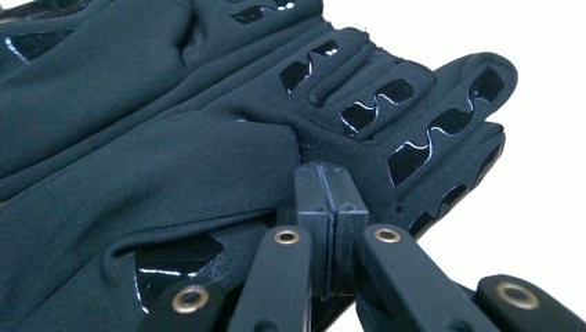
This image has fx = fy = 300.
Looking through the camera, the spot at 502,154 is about 133 mm away.
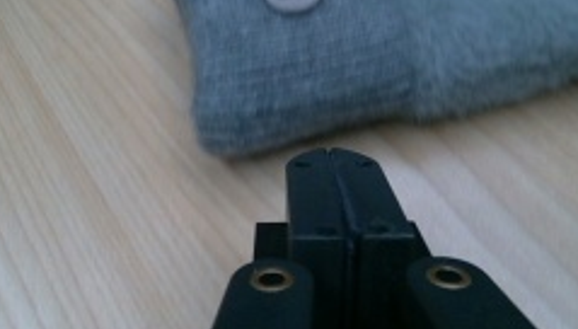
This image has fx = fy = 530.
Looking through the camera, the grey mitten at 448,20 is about 150 mm away.
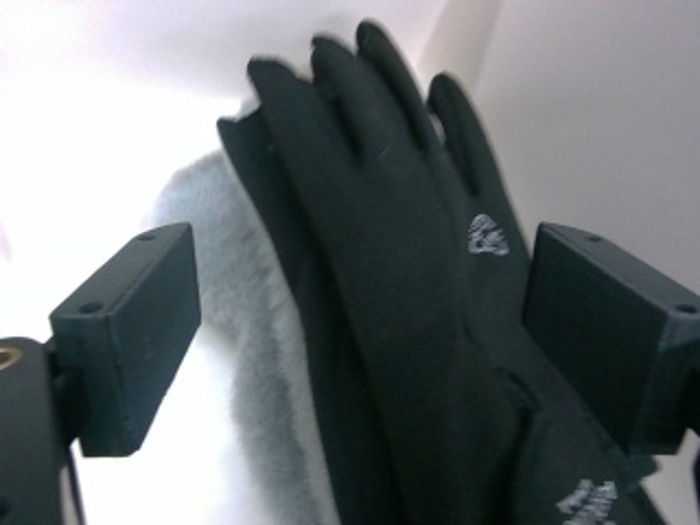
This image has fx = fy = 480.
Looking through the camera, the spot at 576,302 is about 95 mm away.
